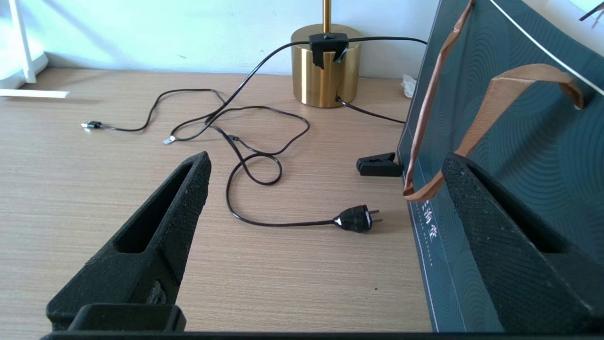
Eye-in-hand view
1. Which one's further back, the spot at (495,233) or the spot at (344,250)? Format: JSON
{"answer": "spot at (344,250)"}
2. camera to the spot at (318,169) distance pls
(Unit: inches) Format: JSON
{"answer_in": 17.6}
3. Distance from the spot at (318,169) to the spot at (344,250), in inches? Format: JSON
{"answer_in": 5.3}
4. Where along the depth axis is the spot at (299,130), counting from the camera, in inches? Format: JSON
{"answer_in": 20.0}
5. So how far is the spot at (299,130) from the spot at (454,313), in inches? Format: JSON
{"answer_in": 13.4}
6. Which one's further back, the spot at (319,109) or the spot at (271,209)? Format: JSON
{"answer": "spot at (319,109)"}
